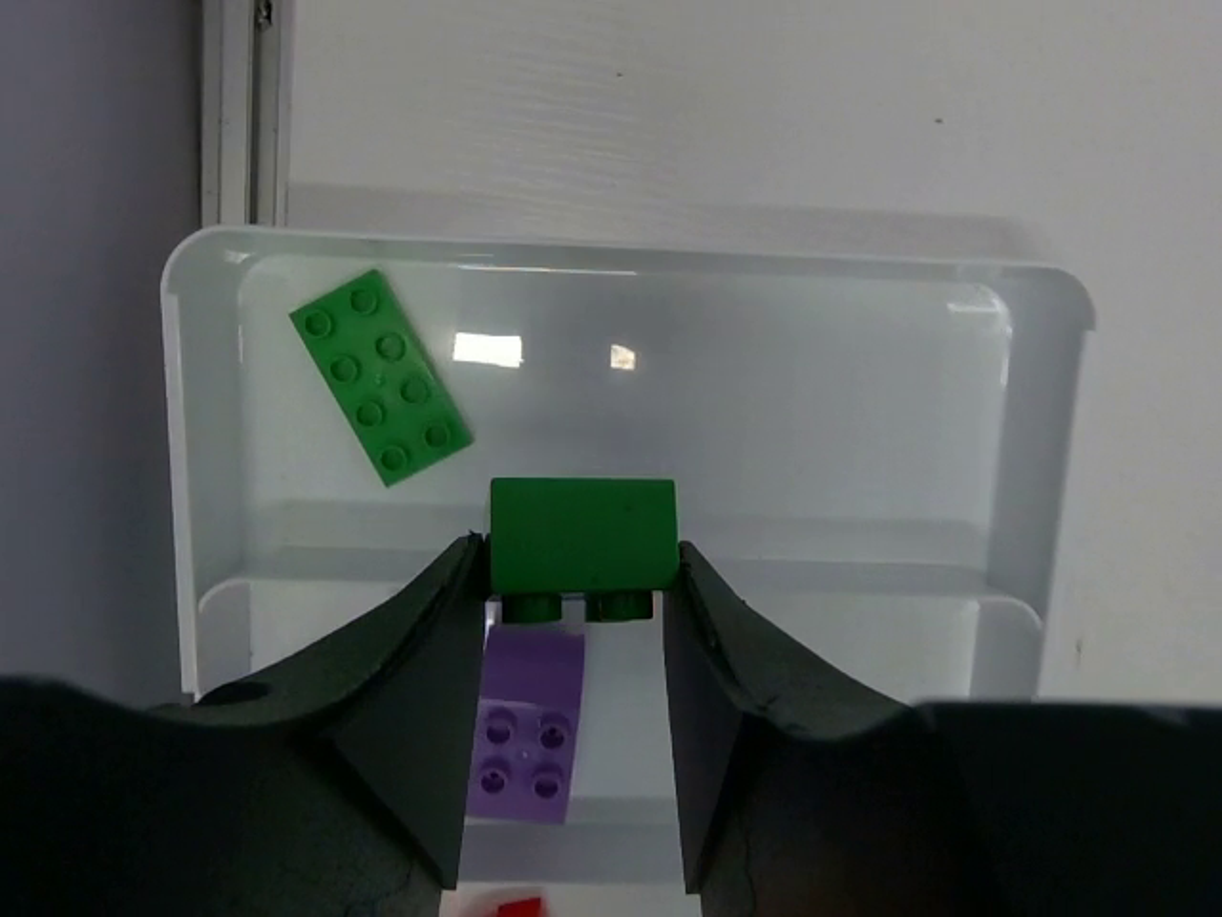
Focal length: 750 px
(1) Would the dark green lego @ <583, 537> be too wide for fingers opened to 30 millimetres?
Solution: No
(2) Which way, closer to the camera or farther from it, must the dark green lego @ <583, 537> be carried to arrive at the flat green lego @ <382, 379>?
Solution: Farther
(3) In terms of the image's left and right, which way does the dark green lego @ <583, 537> go to reach the flat green lego @ <382, 379>?
Solution: Left
(4) hey, in this photo is the flat green lego @ <382, 379> on the left or right side of the white tray @ <631, 262>?
Solution: Left
(5) Tell me whether the white tray @ <631, 262> has to head closer to the camera or farther from the camera to reach the dark green lego @ <583, 537>.
Solution: Closer
